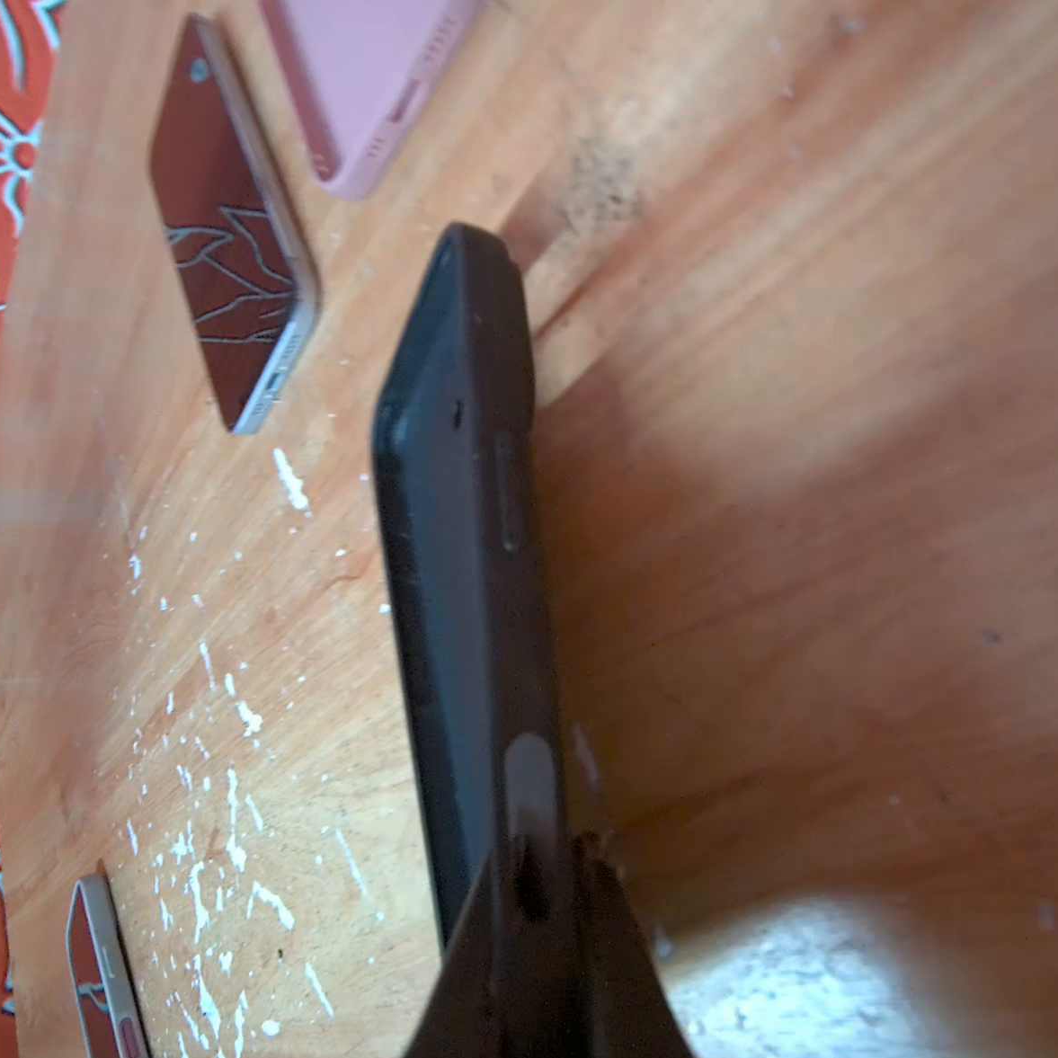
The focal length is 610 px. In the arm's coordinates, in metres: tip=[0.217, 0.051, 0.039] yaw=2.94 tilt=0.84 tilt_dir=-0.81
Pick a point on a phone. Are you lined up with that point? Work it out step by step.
Phone: at (244, 267)
Going straight down, the gripper lands at: (638, 801)
Error right in the image ≈ -0.154 m
Error up in the image ≈ 0.130 m
Image right, in the arm's axes = (cos(yaw), sin(yaw)) = (cos(2.94), sin(2.94)) = (-0.980, 0.200)
Image up, in the arm's axes = (-sin(yaw), cos(yaw)) = (-0.200, -0.980)
Move = error right · image right + error up · image up = -0.154 · (-0.980, 0.200) + 0.130 · (-0.200, -0.980) = (0.125, -0.158) m
New position = tip + move = (0.217, 0.051) + (0.125, -0.158) = (0.342, -0.107) m
Distance to move = √(0.125² + (-0.158)²) = 0.201 m
Lined up (within 0.02 m)? 0.201 ≥ 0.02, so no
